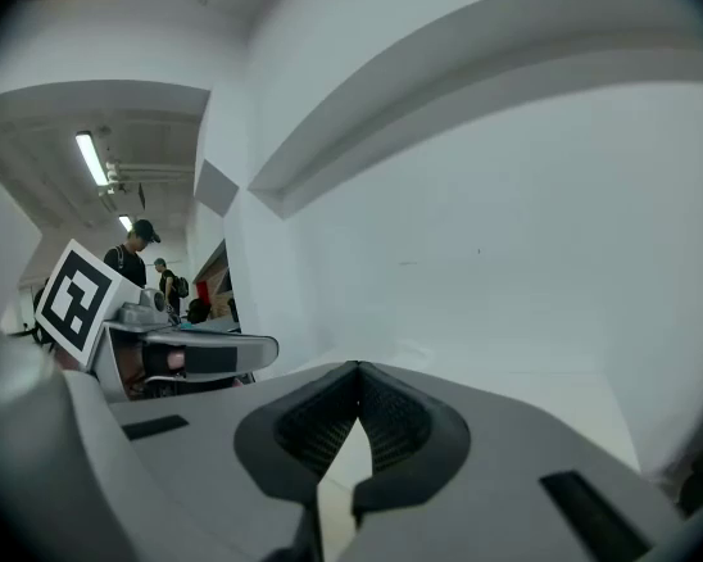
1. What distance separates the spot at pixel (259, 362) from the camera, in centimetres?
Around 15.6 cm.
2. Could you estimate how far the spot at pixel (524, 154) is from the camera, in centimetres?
Around 24.8 cm.
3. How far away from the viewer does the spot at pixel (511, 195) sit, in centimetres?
Around 28.8 cm.
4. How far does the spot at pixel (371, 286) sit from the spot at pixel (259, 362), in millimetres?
Around 446 mm.
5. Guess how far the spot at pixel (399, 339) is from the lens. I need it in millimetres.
Around 539 mm.
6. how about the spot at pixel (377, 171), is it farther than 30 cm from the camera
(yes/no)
Yes.
